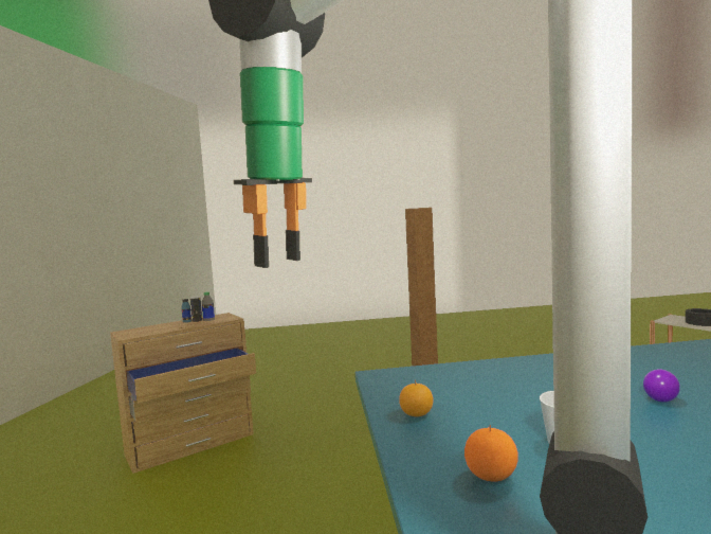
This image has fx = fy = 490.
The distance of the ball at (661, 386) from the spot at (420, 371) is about five hundred fifty millimetres.
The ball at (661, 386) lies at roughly nine hundred seventy-seven millimetres from the camera.
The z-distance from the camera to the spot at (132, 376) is two thousand four hundred nine millimetres.
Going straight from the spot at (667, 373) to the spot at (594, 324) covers seven hundred sixteen millimetres.
